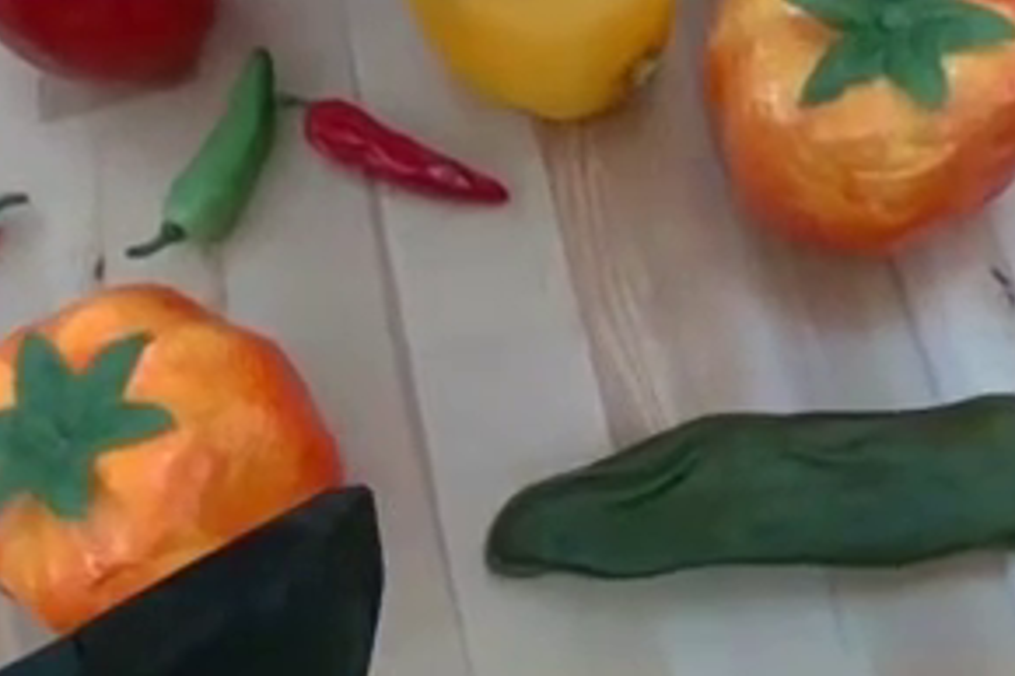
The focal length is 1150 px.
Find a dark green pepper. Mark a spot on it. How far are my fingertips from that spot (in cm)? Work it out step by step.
Where the fingertips would meet: pixel (745, 542), depth ≈ 10.9 cm
Dark green pepper: pixel (775, 488), depth ≈ 23.7 cm
Forward = object depth - fingertip depth = 23.7 - 10.9 = 12.8 cm
Right of the fingertips ≈ 1.9 cm
Down from the fingertips ≈ 1.1 cm
Distance = √(forward² + right² + down²) = √(12.8² + 1.9² + 1.1²) = 13.0 cm
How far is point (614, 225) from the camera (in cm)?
29.1
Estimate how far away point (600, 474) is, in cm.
25.1
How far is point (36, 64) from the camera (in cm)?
29.4
